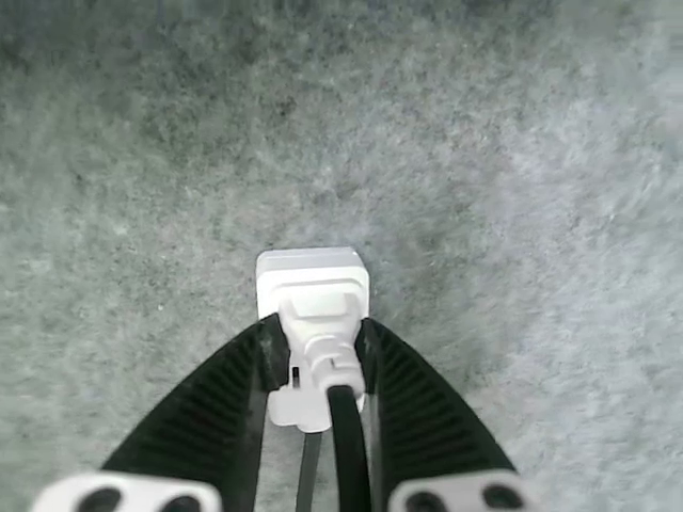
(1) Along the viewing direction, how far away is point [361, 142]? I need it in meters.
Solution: 0.124m
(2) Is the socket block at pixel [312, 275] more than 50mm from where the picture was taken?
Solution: Yes
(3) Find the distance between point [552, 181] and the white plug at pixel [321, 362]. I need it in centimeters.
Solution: 8.1cm
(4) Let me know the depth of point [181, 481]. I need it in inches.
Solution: 2.9in
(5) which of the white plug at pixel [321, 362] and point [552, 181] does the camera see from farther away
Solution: Point [552, 181]
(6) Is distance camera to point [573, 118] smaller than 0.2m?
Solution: Yes
